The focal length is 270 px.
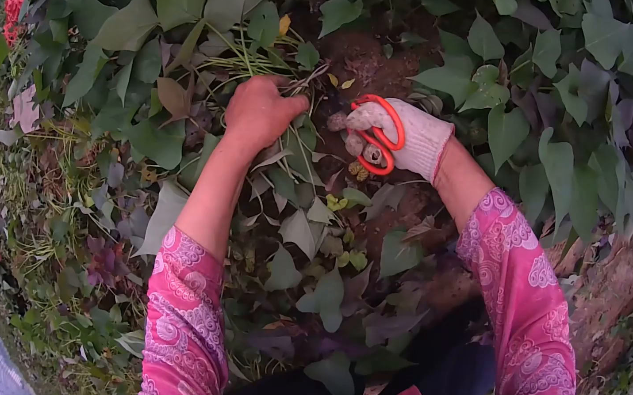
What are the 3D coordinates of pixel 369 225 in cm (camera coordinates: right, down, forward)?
(8.2, 4.4, 41.6)

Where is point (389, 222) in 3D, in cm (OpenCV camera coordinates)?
(11.2, 3.9, 41.1)

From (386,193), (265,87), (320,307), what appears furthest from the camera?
(386,193)

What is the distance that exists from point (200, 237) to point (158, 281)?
0.220 feet

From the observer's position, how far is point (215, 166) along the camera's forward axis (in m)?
0.259

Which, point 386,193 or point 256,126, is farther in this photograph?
point 386,193

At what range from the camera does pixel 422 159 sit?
0.276 metres

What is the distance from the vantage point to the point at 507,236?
20.6cm

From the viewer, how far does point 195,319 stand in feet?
0.739

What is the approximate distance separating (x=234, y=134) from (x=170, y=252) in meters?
0.137

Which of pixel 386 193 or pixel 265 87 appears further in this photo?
pixel 386 193

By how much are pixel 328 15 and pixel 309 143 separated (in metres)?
0.154

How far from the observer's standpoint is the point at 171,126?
0.291m

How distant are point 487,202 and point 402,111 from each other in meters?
0.128

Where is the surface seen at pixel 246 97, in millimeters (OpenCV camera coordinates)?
(-75, -108, 271)

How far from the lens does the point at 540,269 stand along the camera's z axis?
0.182 meters

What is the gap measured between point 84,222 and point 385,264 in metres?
0.722

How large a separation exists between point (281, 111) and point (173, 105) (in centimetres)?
12.2

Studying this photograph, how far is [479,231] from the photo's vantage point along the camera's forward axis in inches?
9.13

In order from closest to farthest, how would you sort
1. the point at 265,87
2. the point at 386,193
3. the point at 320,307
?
1. the point at 320,307
2. the point at 265,87
3. the point at 386,193

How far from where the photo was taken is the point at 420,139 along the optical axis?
0.862 ft

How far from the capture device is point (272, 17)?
0.226 m
